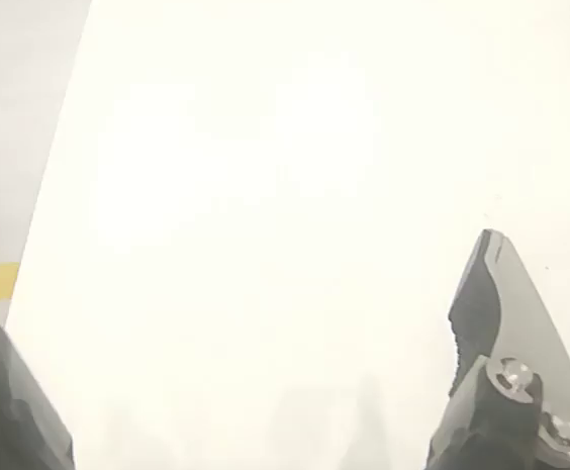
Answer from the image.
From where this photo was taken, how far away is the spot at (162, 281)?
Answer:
31.0 cm
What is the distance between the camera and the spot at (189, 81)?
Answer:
42.6 cm
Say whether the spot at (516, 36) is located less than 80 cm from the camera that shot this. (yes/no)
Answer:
yes
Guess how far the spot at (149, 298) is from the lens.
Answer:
30.5 cm
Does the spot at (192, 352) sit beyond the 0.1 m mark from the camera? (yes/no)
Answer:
yes
